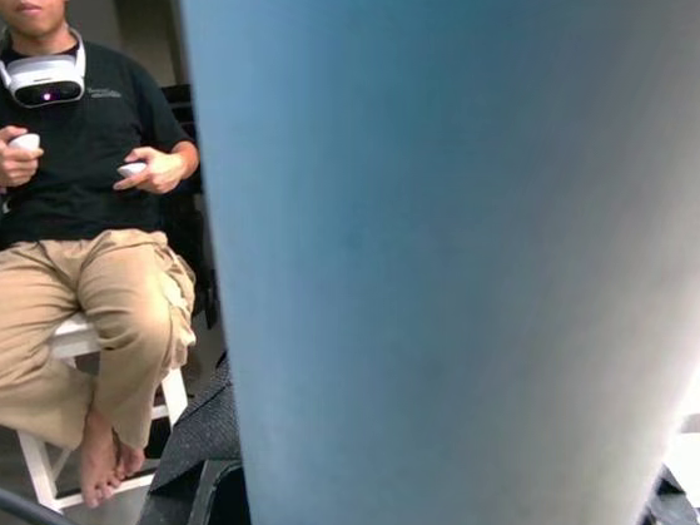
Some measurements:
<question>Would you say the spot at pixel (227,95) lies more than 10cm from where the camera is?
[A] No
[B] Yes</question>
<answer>A</answer>
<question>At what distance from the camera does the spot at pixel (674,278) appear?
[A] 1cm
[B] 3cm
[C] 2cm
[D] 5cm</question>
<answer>D</answer>
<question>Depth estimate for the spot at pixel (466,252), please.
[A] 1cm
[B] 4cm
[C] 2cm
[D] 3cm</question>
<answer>B</answer>
